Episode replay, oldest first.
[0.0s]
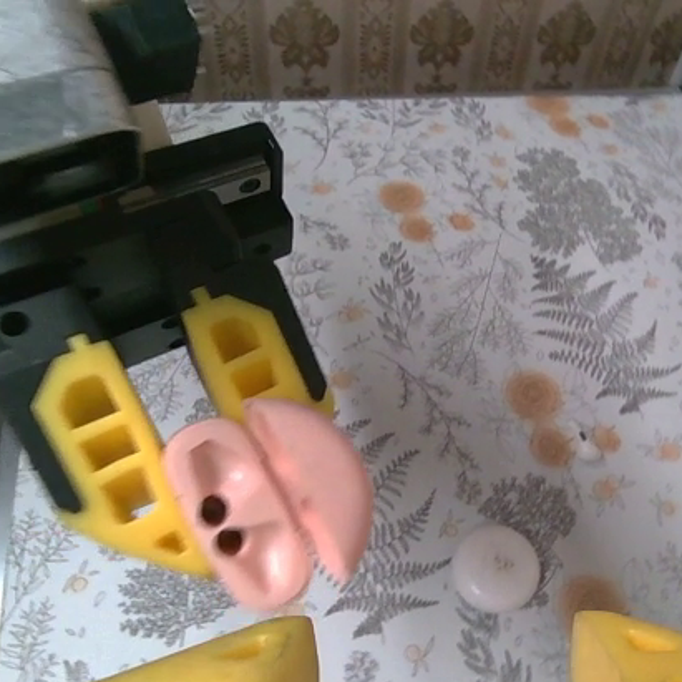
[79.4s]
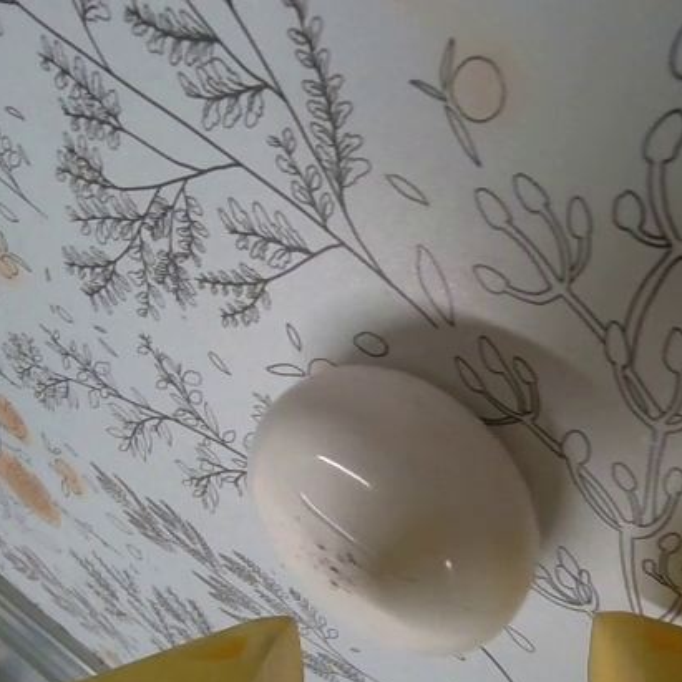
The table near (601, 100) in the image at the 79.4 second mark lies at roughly 6.6 cm from the camera.
